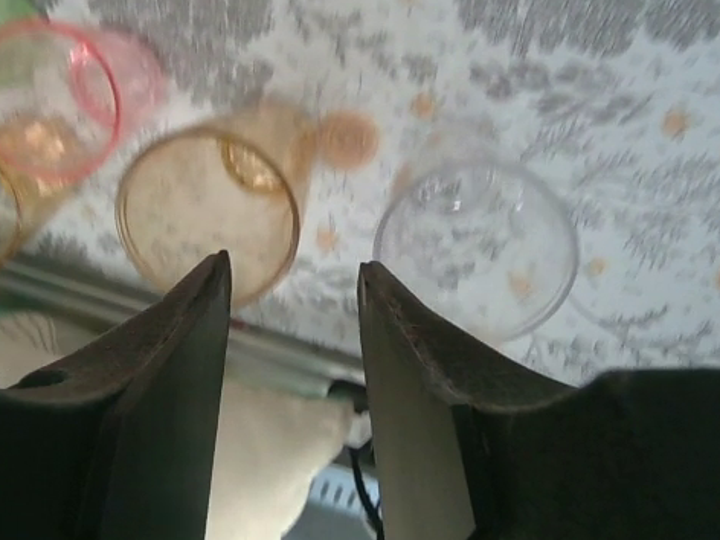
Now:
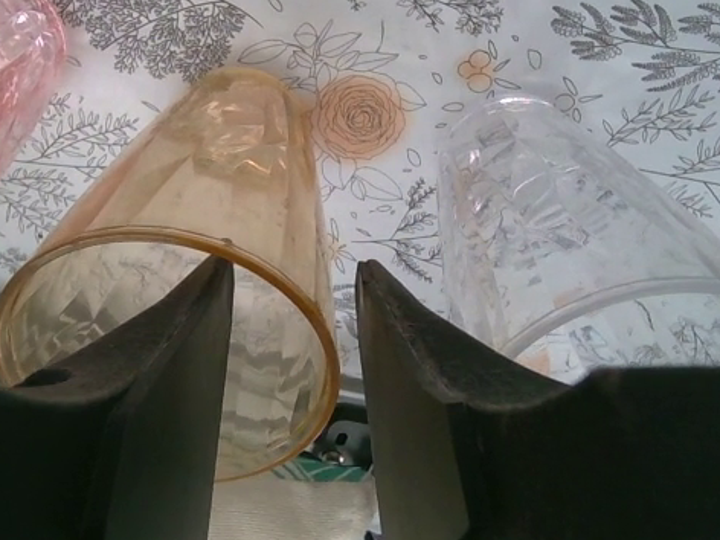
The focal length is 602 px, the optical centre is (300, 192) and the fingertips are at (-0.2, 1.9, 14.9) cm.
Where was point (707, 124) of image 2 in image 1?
[587, 148]
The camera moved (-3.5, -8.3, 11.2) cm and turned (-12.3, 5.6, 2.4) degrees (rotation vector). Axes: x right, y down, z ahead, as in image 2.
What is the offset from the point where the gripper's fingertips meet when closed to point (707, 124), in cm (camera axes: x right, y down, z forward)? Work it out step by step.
In image 1: (587, 148)
Lens distortion: small
Corrected for the turn = (587, 148) rotated by (12.3, -5.6, -2.4) degrees = (523, 7)
Disparity in x = 523 − 707 = -184 px
Pixels from centre = 523 − 300 = 223 px
Depth = (focal length × move right − pixels from centre × move ahead) / disparity = (602 × (-3.5) − 223 × 11.2) / (-184) = (-2107 − 2497.6) / (-184) = -4604.6 / (-184) = 25.0 cm
Right of the camera ≈ 17.1 cm
Down from the camera ≈ -2.9 cm
Offset = (right, down, depth) − fingertips = (17.1, -2.9, 25.0) − (-0.2, 1.9, 14.9) = (17.3, -4.8, 10.1) cm
Is that point where the fingertips would close? no
